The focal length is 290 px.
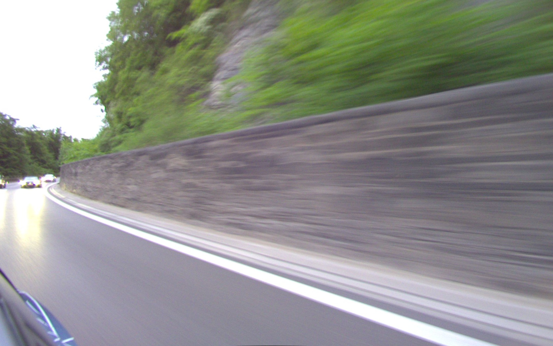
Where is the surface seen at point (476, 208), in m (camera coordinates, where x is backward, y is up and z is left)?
(-3.64, -0.45, -2.59)

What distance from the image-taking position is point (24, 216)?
11.4 meters

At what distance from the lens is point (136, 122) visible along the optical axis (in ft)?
92.4

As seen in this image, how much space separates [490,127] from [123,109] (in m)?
34.9

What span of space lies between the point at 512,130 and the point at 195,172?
707 cm

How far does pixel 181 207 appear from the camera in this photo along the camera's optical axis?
28.9 feet

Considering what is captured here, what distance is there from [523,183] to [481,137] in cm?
70

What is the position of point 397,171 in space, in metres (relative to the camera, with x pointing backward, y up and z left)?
(-4.37, 0.01, -1.90)

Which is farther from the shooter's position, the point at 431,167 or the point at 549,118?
the point at 431,167

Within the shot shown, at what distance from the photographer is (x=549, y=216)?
3217 mm

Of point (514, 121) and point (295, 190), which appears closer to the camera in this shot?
point (514, 121)

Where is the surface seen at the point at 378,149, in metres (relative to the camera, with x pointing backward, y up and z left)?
(-4.57, 0.35, -1.69)

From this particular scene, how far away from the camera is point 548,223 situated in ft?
10.5

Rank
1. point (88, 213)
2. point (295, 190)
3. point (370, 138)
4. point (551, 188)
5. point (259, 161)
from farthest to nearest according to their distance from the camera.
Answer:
point (88, 213) → point (259, 161) → point (295, 190) → point (370, 138) → point (551, 188)

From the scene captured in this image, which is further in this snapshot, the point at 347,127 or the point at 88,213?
the point at 88,213

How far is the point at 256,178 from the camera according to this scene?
21.2ft

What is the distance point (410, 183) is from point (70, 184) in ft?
92.0

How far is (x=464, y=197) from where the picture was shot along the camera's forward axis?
380 cm

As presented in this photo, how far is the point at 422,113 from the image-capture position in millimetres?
4136

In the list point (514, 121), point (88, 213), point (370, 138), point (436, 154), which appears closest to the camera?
point (514, 121)

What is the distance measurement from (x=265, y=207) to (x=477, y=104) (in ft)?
13.7

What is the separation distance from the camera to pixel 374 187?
4.61m

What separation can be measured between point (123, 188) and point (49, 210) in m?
4.09
